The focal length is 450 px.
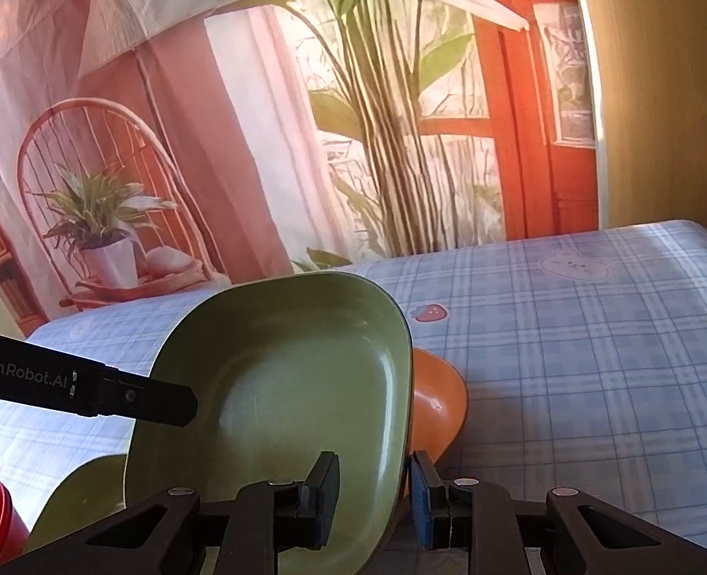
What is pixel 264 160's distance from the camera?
1.770ft

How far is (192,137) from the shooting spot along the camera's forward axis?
0.542 metres

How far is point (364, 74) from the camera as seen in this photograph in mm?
443

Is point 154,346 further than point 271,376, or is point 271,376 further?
point 154,346

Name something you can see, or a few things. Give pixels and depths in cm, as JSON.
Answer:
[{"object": "orange plate", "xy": [438, 401], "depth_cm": 25.0}, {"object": "checked tablecloth", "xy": [608, 368], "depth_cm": 25.5}]

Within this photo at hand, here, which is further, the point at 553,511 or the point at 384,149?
the point at 384,149

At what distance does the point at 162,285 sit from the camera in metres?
0.692

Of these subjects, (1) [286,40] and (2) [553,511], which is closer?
(2) [553,511]

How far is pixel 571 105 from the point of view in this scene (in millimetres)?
392

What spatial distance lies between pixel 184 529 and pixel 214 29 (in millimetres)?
528

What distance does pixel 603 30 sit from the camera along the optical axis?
35.0cm

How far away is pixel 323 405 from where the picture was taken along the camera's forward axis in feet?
0.560

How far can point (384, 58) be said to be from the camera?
1.396ft

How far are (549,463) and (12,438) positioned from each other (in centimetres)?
51.7

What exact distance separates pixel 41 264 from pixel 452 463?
90.5 cm

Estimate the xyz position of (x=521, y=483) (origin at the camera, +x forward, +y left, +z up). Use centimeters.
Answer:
(20.8, -8.6, -9.9)

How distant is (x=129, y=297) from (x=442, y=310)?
57.6 centimetres

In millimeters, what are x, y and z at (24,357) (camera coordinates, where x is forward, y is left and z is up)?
(114, 103, -17)
